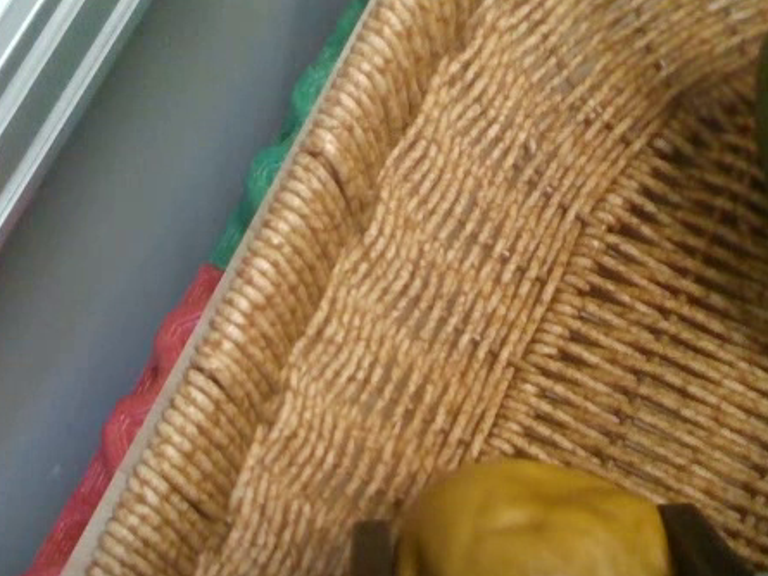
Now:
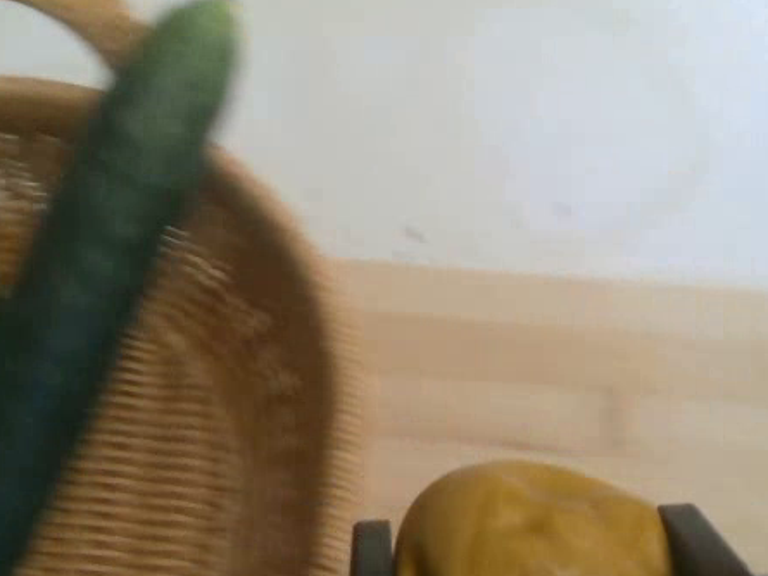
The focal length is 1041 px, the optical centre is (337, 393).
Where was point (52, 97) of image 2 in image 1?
out of view
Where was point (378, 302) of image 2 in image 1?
out of view
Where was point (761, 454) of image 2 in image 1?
out of view
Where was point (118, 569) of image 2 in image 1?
out of view
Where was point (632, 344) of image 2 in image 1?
out of view
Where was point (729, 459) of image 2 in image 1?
out of view
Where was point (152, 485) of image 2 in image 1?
out of view
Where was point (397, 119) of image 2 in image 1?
out of view
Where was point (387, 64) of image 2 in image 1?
out of view
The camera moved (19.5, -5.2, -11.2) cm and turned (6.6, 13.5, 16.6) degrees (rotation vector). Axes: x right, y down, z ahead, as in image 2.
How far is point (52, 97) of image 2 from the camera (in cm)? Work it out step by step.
Match in image 1: out of view, so can't triangulate
Estimated depth ≈ 35.9 cm
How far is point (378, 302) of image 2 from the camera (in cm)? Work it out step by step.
Match in image 1: out of view, so can't triangulate
Estimated depth ≈ 38.7 cm
